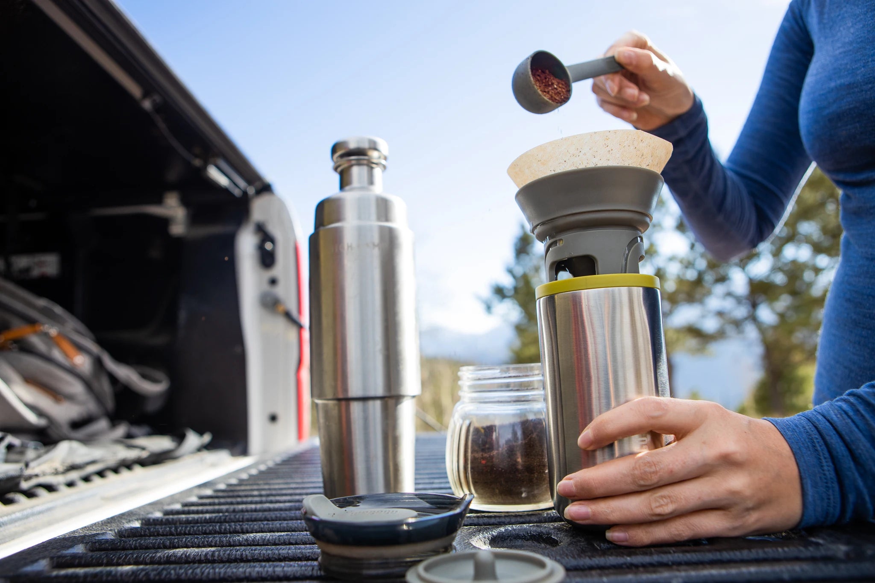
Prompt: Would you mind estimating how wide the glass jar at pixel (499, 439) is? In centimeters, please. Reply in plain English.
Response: The width across the glass jar at pixel (499, 439) works out to 7.9 cm.

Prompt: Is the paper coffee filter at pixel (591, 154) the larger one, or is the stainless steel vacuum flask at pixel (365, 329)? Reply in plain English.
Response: By real-world size, the winner out of the paper coffee filter at pixel (591, 154) and the stainless steel vacuum flask at pixel (365, 329) is the stainless steel vacuum flask.

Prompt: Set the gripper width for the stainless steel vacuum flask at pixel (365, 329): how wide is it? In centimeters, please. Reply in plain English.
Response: The stainless steel vacuum flask at pixel (365, 329) is approximately 7.8 cm in width.

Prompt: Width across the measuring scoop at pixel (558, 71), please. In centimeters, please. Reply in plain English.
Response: Side to side, the width of the measuring scoop at pixel (558, 71) is about 5.2 cm.

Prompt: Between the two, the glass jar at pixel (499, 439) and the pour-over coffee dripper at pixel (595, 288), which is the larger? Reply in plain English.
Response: Judging true size, the larger of the glass jar at pixel (499, 439) and the pour-over coffee dripper at pixel (595, 288) is the pour-over coffee dripper.

